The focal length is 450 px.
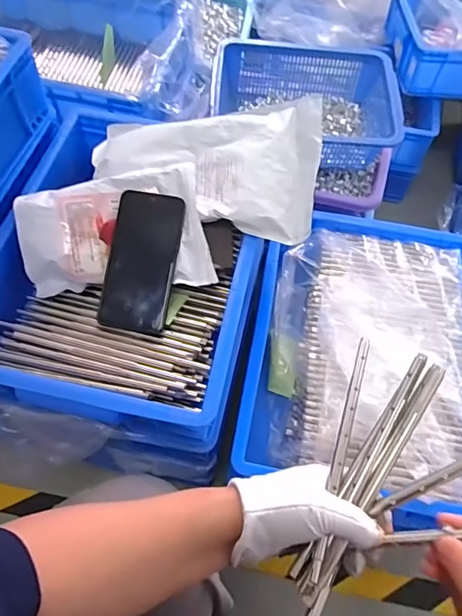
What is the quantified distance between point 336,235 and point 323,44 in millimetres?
623

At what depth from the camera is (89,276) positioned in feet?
1.722

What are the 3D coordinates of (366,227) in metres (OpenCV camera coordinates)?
(0.212, -0.126, 0.704)

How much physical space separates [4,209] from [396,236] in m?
0.554

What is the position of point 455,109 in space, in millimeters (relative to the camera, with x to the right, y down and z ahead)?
(648, -572, 1303)

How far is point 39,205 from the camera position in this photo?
0.505 m

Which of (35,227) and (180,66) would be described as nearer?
(35,227)

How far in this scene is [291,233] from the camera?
54.1 centimetres

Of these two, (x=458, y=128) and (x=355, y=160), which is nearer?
(x=355, y=160)

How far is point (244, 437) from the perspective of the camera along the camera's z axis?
521 millimetres

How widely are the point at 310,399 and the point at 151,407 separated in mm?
226

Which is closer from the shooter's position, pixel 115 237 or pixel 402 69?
pixel 115 237

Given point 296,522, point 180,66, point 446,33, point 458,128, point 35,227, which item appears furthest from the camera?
point 458,128

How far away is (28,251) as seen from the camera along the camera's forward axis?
0.509 meters

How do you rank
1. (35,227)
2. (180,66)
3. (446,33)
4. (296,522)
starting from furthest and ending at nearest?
1. (446,33)
2. (180,66)
3. (35,227)
4. (296,522)

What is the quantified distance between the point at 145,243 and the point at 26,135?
243 millimetres

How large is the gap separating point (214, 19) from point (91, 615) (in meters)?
1.162

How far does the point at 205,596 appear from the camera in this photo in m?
0.400

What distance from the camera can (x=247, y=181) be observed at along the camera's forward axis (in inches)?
21.31

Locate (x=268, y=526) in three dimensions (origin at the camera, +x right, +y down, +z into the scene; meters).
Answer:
(0.026, 0.151, 0.313)

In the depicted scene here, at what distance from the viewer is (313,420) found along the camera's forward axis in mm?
548

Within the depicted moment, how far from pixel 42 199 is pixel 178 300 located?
7.64 inches

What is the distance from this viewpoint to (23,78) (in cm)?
56.3
